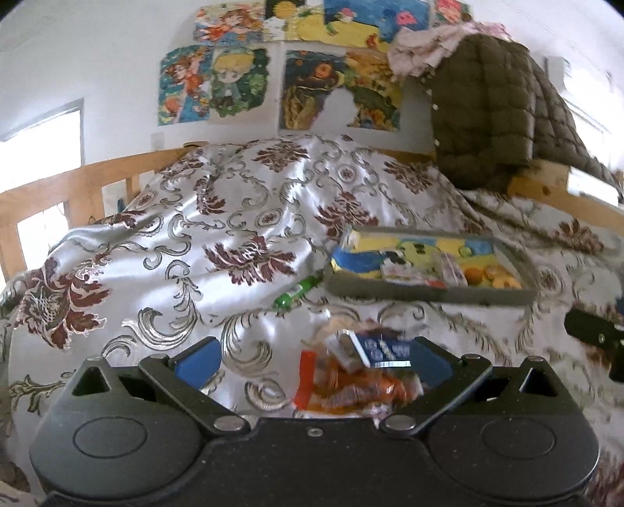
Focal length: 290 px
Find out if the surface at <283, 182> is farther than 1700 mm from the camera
nope

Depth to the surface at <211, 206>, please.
around 667 mm

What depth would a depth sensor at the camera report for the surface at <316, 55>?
around 1008 mm

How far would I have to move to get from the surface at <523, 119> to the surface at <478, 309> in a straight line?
around 680 mm

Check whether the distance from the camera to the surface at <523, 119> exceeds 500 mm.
yep

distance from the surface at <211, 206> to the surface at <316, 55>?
around 874 mm

